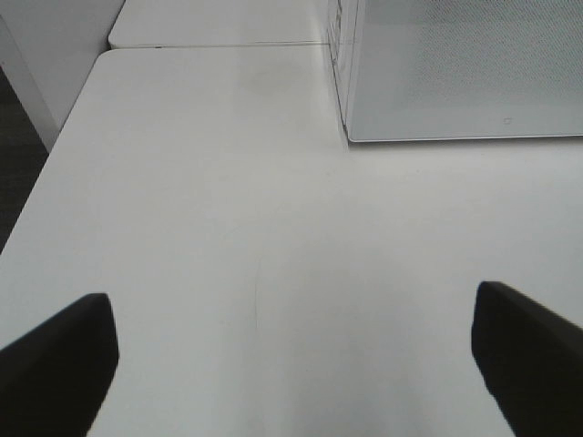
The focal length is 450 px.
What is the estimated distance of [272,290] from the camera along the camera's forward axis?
0.403 meters

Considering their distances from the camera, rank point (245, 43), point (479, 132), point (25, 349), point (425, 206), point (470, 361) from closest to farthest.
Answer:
point (25, 349) → point (470, 361) → point (425, 206) → point (479, 132) → point (245, 43)

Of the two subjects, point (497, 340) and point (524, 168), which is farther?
point (524, 168)

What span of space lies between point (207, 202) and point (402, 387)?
0.259 m

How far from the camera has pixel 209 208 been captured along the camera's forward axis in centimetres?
47.2

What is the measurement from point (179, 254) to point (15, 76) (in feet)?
0.910

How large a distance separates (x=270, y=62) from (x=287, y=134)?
0.553 ft

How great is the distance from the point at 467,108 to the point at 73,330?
484 millimetres

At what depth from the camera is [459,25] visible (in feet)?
1.385

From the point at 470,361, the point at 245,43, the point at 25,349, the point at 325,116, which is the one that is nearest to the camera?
the point at 25,349

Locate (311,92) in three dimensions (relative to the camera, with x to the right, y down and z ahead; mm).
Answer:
(29, -145, 614)

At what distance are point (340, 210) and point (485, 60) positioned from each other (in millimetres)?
208

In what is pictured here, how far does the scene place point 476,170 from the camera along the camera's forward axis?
0.507m

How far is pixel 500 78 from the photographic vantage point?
0.469 m

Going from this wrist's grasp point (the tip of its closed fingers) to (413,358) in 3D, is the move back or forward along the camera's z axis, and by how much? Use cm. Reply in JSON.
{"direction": "forward", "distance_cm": 23.9}

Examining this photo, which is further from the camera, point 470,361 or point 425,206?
point 425,206

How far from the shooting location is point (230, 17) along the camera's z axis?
0.762 meters

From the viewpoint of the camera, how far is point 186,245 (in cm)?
43.9

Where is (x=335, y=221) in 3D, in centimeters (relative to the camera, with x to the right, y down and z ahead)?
(4.7, 2.3, 45.8)

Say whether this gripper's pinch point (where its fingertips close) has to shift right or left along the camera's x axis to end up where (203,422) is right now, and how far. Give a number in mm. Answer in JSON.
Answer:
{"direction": "left", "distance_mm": 62}

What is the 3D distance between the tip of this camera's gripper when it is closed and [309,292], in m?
0.286

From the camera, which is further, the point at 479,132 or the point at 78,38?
the point at 78,38

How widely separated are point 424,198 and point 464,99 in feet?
0.378

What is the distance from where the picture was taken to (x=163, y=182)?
499mm

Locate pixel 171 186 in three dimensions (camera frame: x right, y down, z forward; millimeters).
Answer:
(-130, -14, 495)

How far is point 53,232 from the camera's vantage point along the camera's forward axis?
0.452 m

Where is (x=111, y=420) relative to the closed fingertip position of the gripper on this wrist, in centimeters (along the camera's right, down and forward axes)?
(-12.9, 12.9, 20.9)
